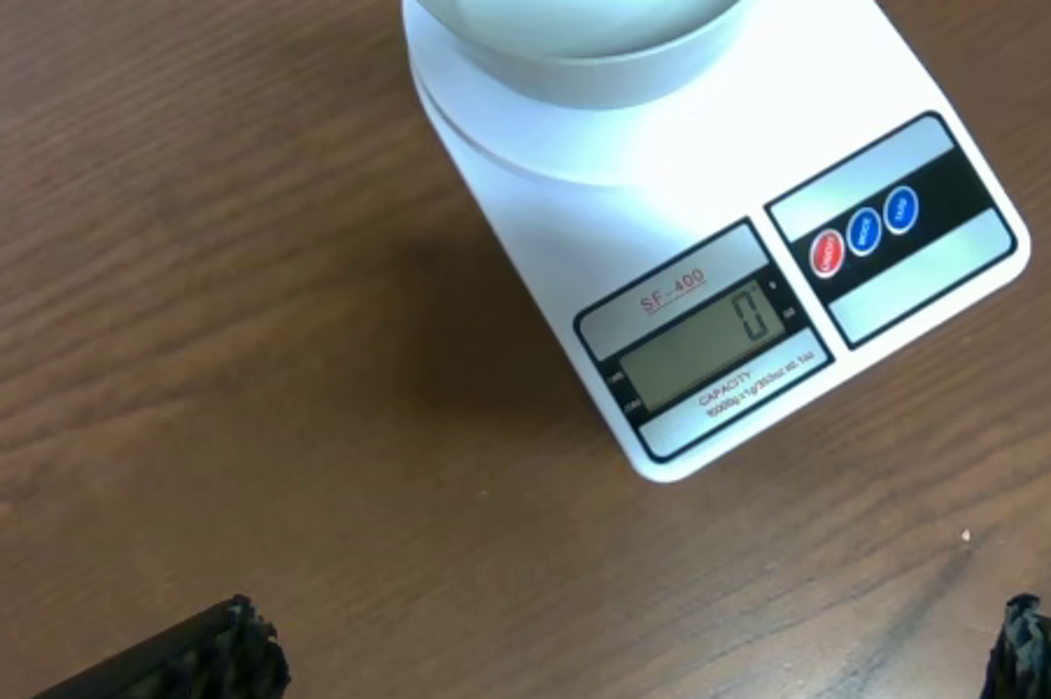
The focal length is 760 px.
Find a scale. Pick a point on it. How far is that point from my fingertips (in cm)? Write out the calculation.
Where the fingertips would meet: at (629, 658), depth: about 9.5 cm
Scale: at (753, 224), depth: about 24.6 cm
Forward = object depth - fingertip depth = 24.6 - 9.5 = 15.1 cm
Right of the fingertips: about 3.9 cm
Down from the fingertips: about -8.8 cm
Straight-line distance = sqrt(forward^2 + right^2 + down^2) = sqrt(15.1^2 + 3.9^2 + (-8.8)^2) = 17.9 cm
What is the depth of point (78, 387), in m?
0.270
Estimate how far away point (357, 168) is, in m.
0.280
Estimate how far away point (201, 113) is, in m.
0.287
